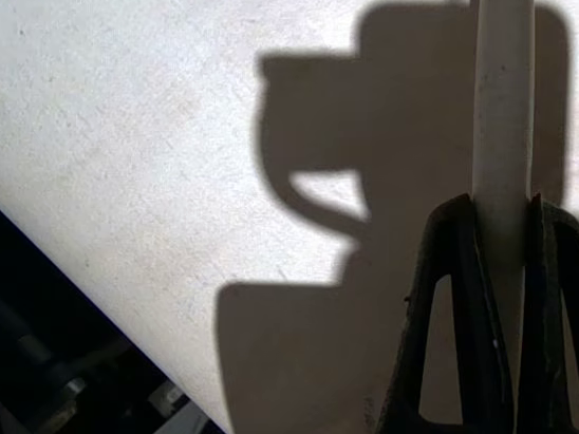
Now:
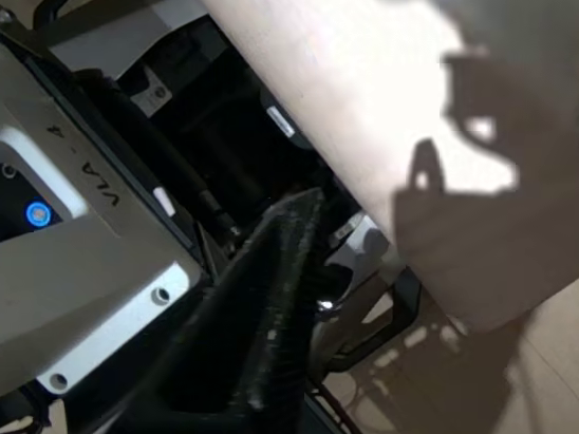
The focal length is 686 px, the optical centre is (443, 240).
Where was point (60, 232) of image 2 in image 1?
out of view
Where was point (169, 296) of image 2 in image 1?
out of view
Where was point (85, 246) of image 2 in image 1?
out of view
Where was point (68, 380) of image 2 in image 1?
out of view
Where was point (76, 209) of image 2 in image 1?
out of view
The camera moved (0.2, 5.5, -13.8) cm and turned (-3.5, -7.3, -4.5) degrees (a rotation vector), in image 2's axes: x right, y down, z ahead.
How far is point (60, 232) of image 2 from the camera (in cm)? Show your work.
Same point in image 1: out of view, so can't triangulate
Depth: about 35.6 cm
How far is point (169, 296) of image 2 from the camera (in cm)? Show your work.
Same point in image 1: out of view, so can't triangulate
Depth: about 43.9 cm
